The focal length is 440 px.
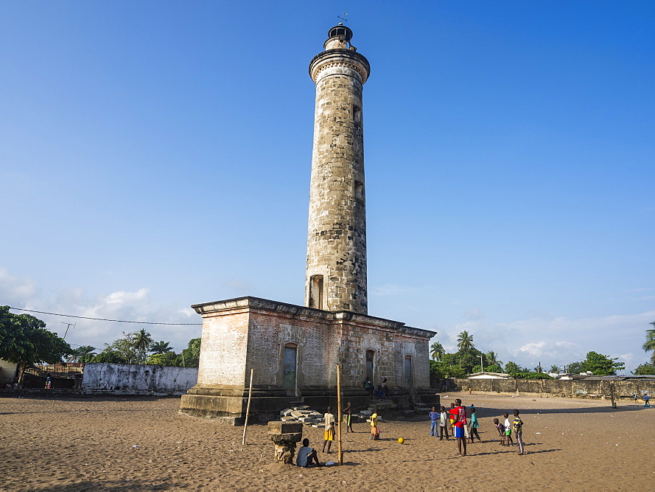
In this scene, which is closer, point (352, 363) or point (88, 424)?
point (88, 424)

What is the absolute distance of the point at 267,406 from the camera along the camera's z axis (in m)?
15.1

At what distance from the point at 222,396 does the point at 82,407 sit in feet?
28.6

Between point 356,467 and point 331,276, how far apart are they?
1079 centimetres

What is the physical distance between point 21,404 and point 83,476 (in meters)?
15.6

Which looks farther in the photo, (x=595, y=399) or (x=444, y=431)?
(x=595, y=399)

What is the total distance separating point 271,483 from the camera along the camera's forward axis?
819 centimetres

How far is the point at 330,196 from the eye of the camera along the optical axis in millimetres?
20845

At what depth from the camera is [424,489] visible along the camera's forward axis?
8224mm

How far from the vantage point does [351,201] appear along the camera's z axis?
20950mm

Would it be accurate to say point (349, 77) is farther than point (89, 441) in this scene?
Yes

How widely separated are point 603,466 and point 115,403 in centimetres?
2108

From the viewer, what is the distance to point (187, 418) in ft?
50.8

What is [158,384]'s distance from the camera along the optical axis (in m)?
29.0

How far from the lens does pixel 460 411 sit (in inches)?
455

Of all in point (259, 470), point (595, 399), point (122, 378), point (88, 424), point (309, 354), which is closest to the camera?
point (259, 470)

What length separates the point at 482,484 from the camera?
8.65 meters

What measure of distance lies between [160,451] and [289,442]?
3.20 m

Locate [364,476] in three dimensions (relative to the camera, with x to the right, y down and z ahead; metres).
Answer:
(0.75, 4.65, 8.97)

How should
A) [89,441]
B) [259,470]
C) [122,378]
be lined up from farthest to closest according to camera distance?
1. [122,378]
2. [89,441]
3. [259,470]

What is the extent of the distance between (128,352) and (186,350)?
830 centimetres

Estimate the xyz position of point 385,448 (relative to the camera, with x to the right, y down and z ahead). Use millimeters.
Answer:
(1577, 5456, 11972)

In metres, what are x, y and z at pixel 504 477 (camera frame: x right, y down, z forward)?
(3.72, 4.86, 9.25)
